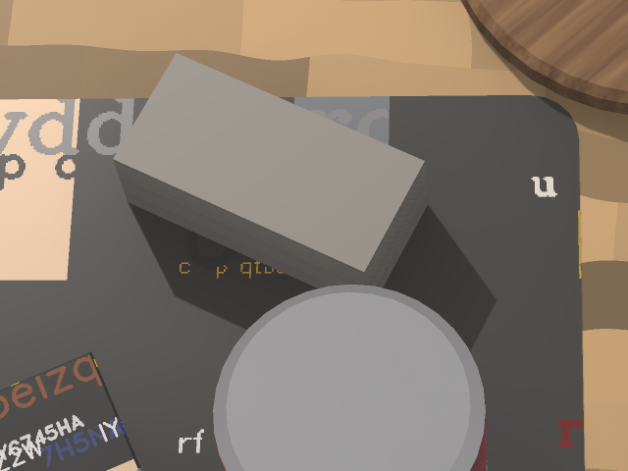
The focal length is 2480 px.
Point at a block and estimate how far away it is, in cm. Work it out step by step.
Position in the image: (271, 179)
Edge pixels: (136, 120), (407, 240)
Size in pixels = √((407 - 136)² + (240 - 120)²) = 296 px
True size ≈ 9.5 cm
Distance = focal length × true size / size in pixels = 2480 × 9.5 / 296 = 79.6 cm
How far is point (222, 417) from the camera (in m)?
0.67
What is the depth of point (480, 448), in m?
0.67
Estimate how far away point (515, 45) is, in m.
0.82
